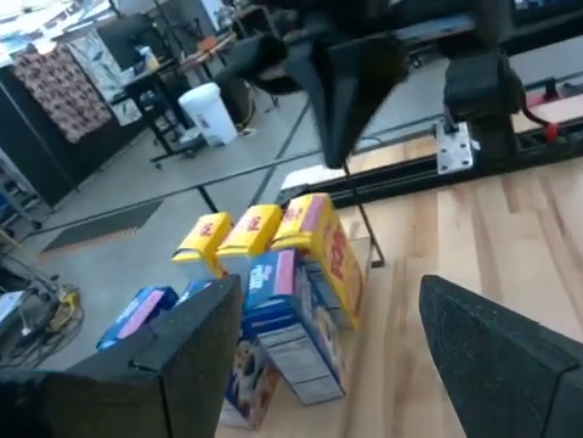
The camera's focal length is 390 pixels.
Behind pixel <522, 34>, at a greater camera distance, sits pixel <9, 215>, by one hundred forty-eight inches.
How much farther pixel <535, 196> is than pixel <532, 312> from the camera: five inches.
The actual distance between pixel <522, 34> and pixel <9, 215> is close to two hundred eleven inches.
